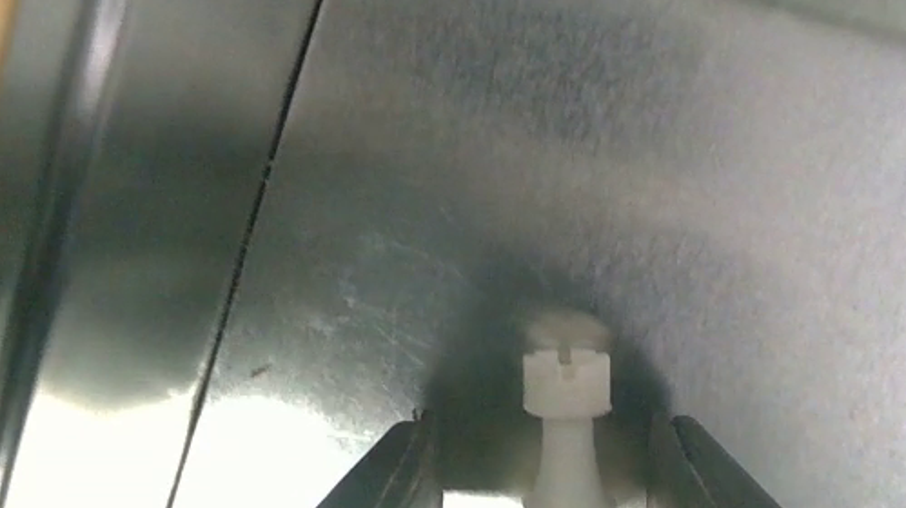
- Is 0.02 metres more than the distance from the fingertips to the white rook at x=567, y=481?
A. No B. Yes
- B
